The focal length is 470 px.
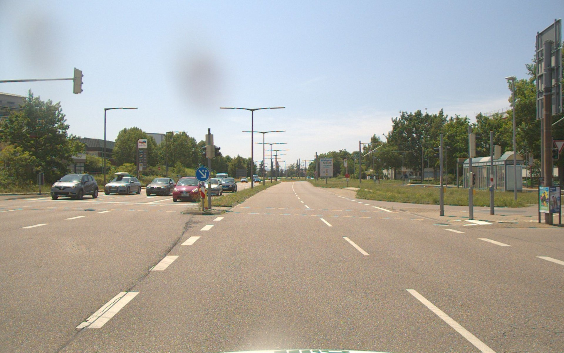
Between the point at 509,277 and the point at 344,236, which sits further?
the point at 344,236

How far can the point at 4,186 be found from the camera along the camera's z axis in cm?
4153

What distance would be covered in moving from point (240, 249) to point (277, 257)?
48.9 inches

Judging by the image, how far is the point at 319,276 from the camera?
7460 mm

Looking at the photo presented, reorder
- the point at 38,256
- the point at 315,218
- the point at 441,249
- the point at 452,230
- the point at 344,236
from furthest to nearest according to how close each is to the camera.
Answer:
the point at 315,218, the point at 452,230, the point at 344,236, the point at 441,249, the point at 38,256

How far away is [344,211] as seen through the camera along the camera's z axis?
22.6 meters

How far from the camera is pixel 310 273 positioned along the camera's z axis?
776 centimetres

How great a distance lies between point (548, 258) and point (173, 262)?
7.36 metres

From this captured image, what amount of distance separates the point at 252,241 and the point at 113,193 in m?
29.7

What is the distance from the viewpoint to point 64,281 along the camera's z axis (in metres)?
6.94

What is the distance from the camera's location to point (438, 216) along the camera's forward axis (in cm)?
2014

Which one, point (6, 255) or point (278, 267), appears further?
point (6, 255)

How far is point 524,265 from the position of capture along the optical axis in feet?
28.2

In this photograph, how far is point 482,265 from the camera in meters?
8.66

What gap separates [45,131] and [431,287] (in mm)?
49936

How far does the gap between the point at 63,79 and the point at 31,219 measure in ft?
31.4

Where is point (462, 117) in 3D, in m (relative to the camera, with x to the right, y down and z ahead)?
(27.93, -8.52, 75.46)

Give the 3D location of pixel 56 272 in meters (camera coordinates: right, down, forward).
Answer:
(-3.70, 1.51, 7.63)

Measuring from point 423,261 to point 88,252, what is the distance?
6696 millimetres

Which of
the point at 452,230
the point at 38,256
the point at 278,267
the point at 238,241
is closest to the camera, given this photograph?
the point at 278,267

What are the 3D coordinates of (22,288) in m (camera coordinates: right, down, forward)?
(-3.57, 1.47, 6.40)

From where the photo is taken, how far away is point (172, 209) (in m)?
21.8

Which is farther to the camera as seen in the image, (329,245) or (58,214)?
(58,214)
